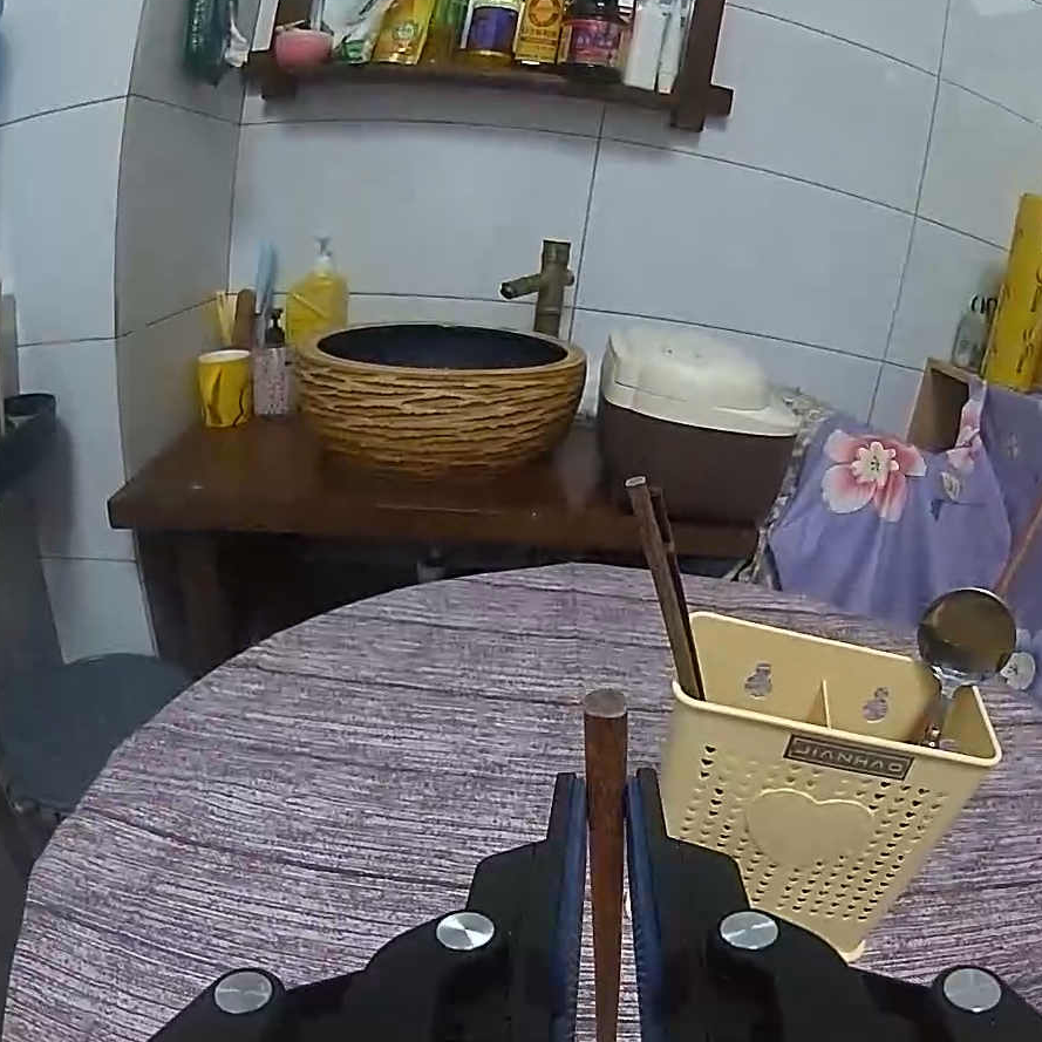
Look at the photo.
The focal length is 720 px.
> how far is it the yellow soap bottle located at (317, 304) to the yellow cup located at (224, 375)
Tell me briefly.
Looks like 7.3in.
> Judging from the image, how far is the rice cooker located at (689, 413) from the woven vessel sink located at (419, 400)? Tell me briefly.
Straight line: 11.5in.
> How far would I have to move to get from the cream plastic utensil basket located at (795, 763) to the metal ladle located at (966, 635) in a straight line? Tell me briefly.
~3.8in
